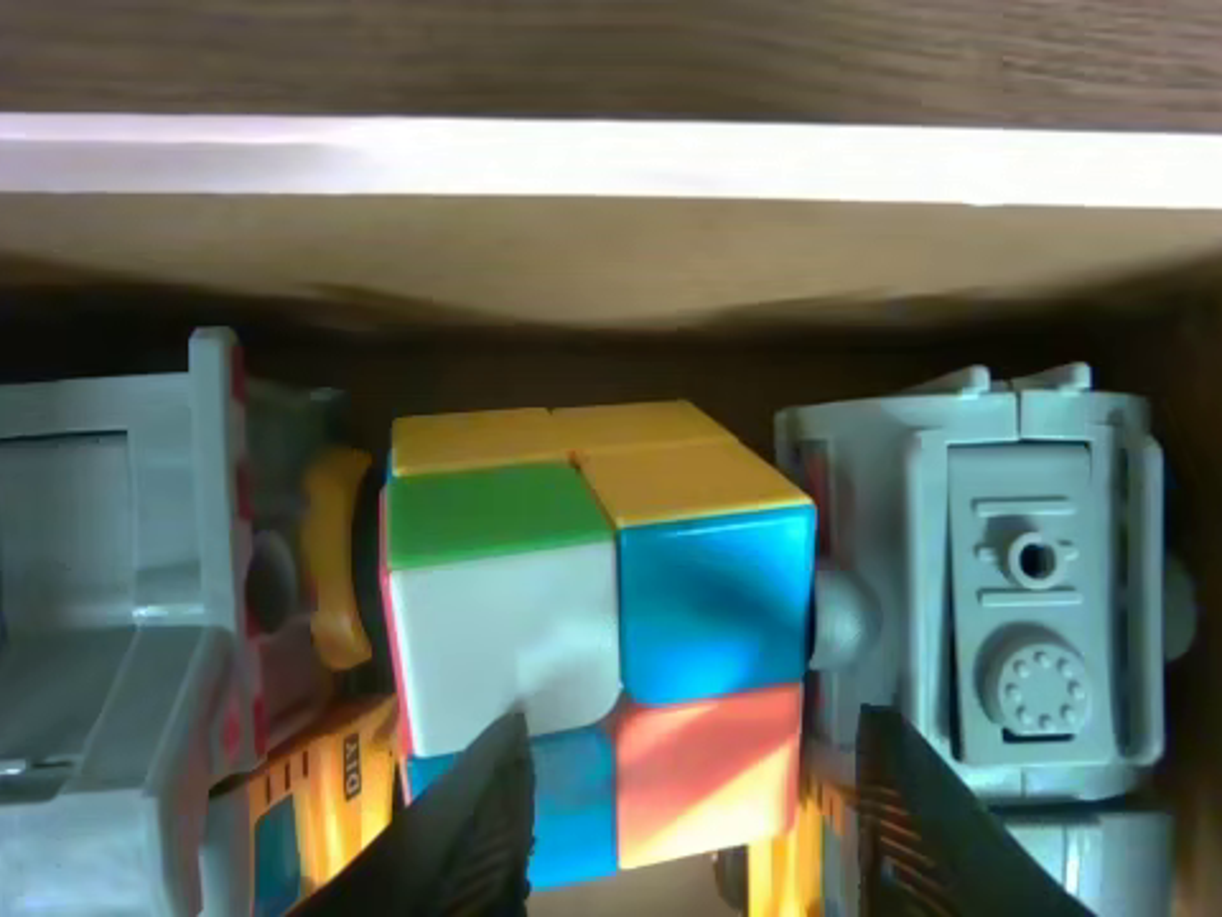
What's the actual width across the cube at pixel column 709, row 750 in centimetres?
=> 2.4
